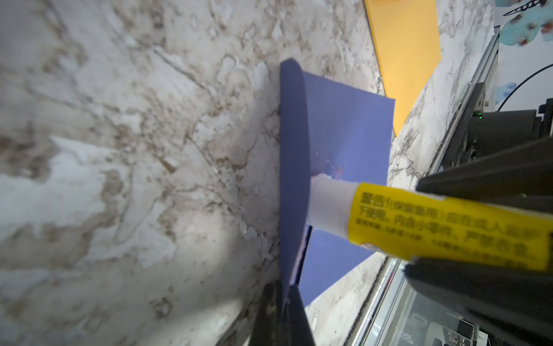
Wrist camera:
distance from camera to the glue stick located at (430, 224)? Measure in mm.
I'd say 66 mm.

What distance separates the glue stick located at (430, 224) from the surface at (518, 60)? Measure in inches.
I get 25.5 in.

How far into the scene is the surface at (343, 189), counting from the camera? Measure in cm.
I'd say 8.5 cm.

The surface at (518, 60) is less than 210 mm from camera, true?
no

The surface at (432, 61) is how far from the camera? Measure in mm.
198 mm or so.

